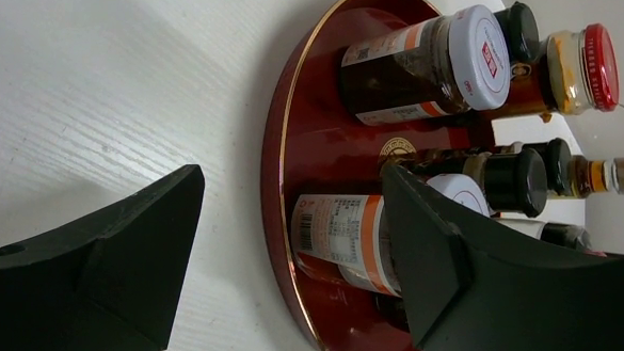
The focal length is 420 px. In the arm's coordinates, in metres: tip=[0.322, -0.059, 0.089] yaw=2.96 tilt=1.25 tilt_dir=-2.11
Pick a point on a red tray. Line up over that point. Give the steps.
Red tray: pixel (316, 143)
Going straight down, the gripper lands at: (181, 186)
Offset right in the picture: about 0.091 m
Offset up in the picture: about 0.031 m
Picture right, in the arm's axes = (cos(yaw), sin(yaw)) = (cos(2.96), sin(2.96)) = (-0.984, 0.181)
Picture up, in the arm's axes = (-sin(yaw), cos(yaw)) = (-0.181, -0.984)
Move = offset right * picture right + offset up * picture up = 0.091 * (-0.984, 0.181) + 0.031 * (-0.181, -0.984) = (-0.095, -0.014) m
Goal = tip + move = (0.322, -0.059) + (-0.095, -0.014) = (0.227, -0.073) m
Length of the move = sqrt((-0.095)^2 + (-0.014)^2) = 0.096 m
Lined up to begin with (within 0.02 m)? 0.096 >= 0.02, so no
